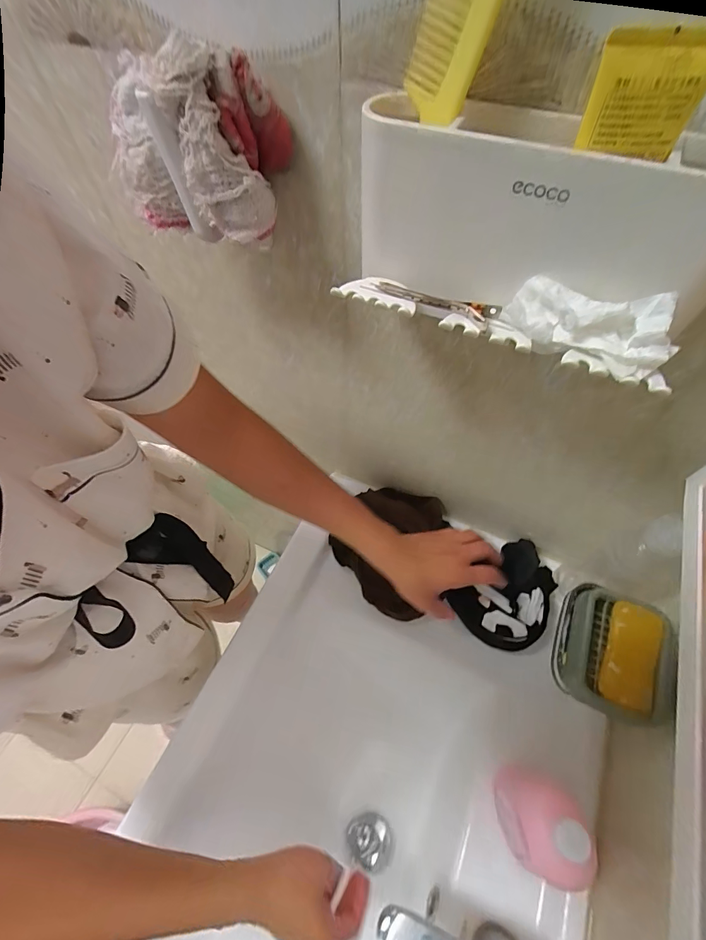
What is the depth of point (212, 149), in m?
0.25
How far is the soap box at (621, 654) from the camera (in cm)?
42.3
